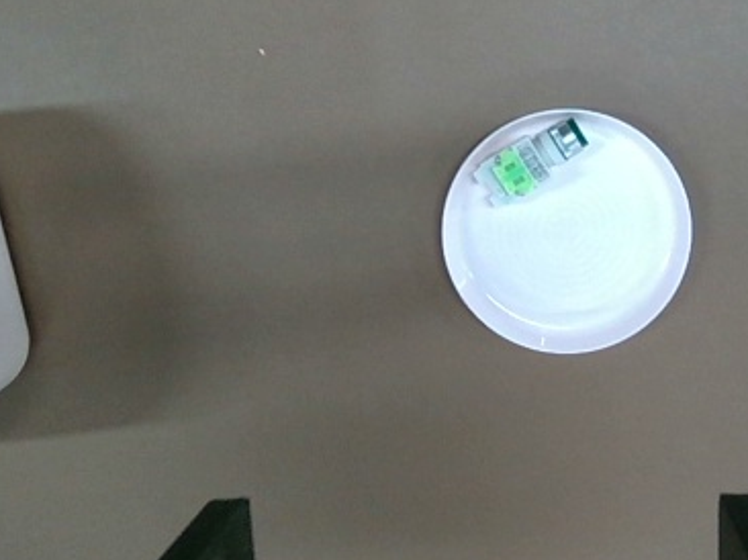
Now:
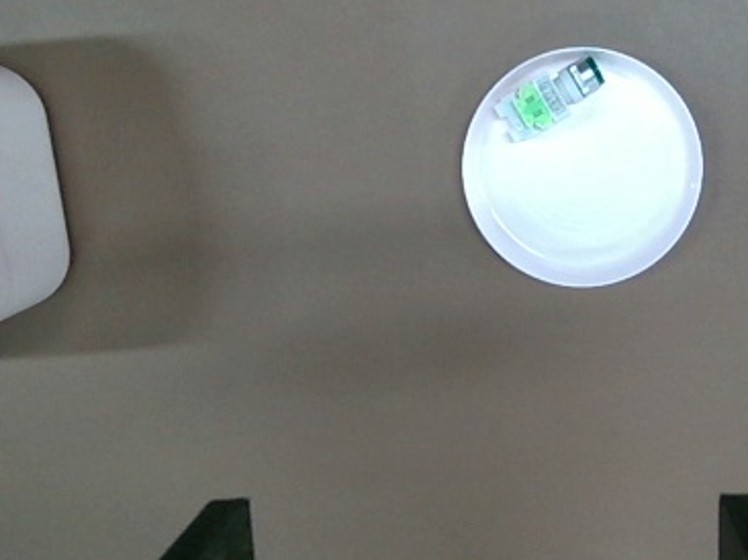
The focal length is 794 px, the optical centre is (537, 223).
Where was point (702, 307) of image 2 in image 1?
[694, 367]
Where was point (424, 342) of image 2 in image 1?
[409, 412]
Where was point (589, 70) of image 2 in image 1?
[571, 133]
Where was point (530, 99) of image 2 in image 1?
[510, 166]
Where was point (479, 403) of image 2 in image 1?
[468, 471]
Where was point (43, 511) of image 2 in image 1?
out of view
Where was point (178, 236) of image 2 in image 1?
[145, 313]
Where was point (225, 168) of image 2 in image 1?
[191, 242]
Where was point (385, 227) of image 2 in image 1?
[363, 298]
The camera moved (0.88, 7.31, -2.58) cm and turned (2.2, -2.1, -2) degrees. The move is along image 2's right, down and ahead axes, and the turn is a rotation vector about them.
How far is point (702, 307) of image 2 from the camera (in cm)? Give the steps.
Match in image 1: (694, 367)
Lens distortion: small
Without the rotation = (694, 367) rotated by (-2.2, 2.1, 2) degrees = (720, 406)
Parallax in y = 406 - 307 = 99 px
Pixels from centre = 406 - 223 = 183 px
Depth = (focal length * move down - pixels from centre * move ahead) / parallax = (794 * 7.31 - 183 * (-2.58)) / 99 = (5804.14 - (-472.14)) / 99 = 6276.28 / 99 = 63.4 cm
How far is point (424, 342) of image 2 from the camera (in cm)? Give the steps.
Match in image 1: (409, 412)
Lens distortion: small
Without the rotation = (409, 412) rotated by (-2.2, 2.1, 2) degrees = (431, 439)
Parallax in y = 439 - 342 = 97 px
Pixels from centre = 439 - 223 = 216 px
Depth = (focal length * move down - pixels from centre * move ahead) / parallax = (794 * 7.31 - 216 * (-2.58)) / 97 = (5804.14 - (-557.28)) / 97 = 6361.42 / 97 = 65.6 cm
